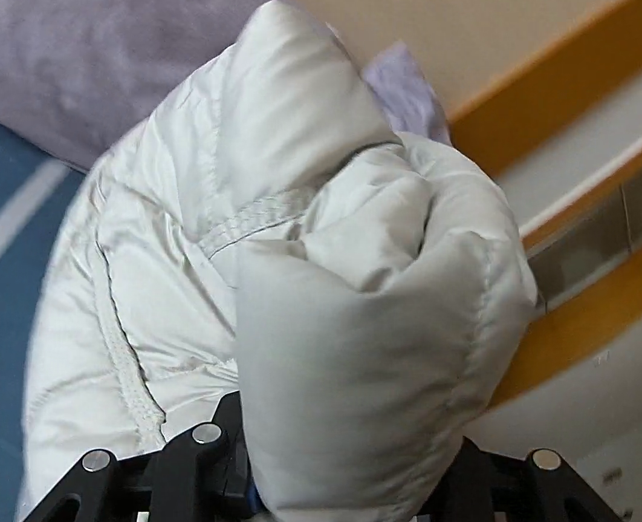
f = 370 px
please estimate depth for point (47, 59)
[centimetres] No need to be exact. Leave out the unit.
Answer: 29
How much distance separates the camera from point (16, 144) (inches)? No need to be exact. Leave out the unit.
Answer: 12
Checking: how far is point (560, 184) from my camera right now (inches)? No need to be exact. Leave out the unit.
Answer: 24
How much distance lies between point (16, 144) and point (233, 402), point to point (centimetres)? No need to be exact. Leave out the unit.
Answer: 43
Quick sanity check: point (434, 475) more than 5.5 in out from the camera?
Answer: No
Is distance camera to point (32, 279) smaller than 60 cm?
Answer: Yes
